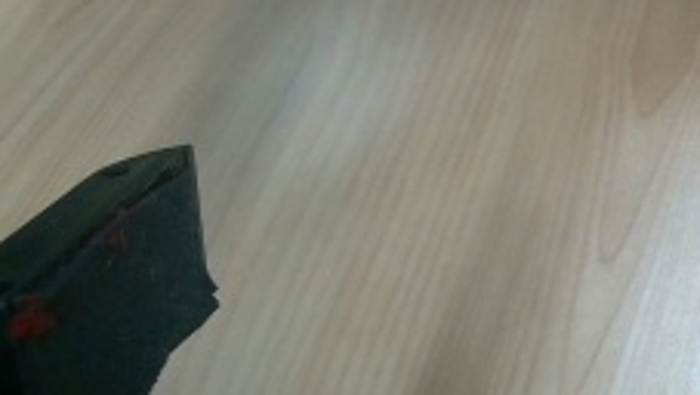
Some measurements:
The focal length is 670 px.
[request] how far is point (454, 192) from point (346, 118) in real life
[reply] About 4.8 cm.
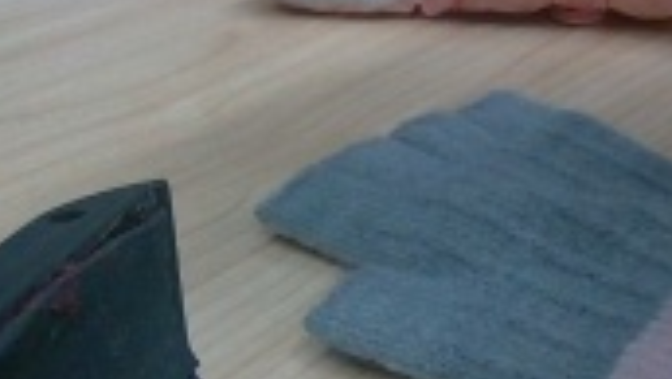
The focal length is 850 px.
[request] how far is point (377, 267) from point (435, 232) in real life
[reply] About 1.6 cm.
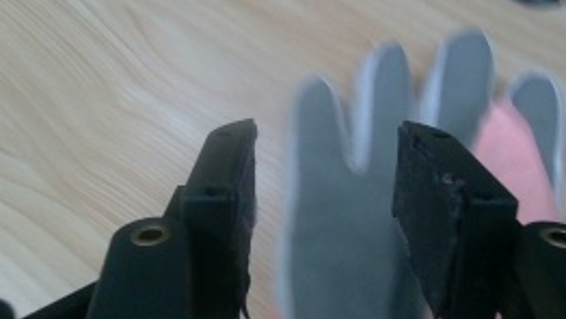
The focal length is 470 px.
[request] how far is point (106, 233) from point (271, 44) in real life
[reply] About 12.2 cm.
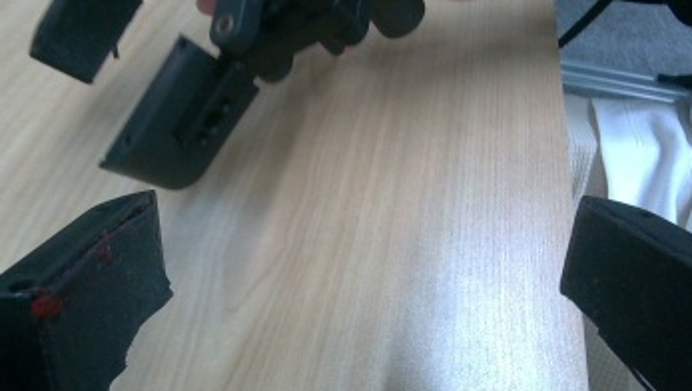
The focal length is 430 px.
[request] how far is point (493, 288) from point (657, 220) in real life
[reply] About 9.1 cm.
